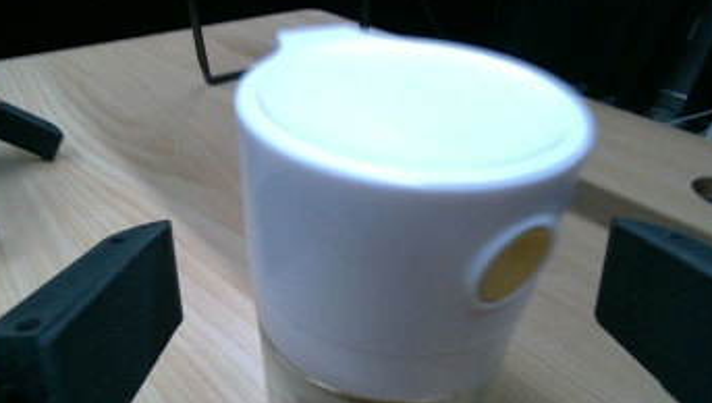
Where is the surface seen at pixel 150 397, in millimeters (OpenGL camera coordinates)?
(-76, -73, -163)

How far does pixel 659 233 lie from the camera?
90 millimetres

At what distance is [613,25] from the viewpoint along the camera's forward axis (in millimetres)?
1813

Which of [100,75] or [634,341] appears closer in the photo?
[634,341]

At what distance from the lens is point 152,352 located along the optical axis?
83mm

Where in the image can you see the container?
(405, 215)

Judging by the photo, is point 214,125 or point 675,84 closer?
point 214,125

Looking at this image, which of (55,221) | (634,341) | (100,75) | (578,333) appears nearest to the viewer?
(634,341)

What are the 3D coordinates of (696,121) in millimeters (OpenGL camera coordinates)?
(1243, 292, -1670)

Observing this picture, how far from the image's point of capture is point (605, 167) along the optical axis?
336 millimetres

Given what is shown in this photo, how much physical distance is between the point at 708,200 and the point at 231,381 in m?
0.34

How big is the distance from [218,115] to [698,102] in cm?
188.0

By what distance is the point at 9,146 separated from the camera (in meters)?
0.29

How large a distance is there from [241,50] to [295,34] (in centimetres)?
9.2

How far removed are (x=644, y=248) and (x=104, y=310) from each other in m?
0.10

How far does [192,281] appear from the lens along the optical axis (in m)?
0.21

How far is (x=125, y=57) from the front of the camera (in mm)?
441

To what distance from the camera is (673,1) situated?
1.67 m
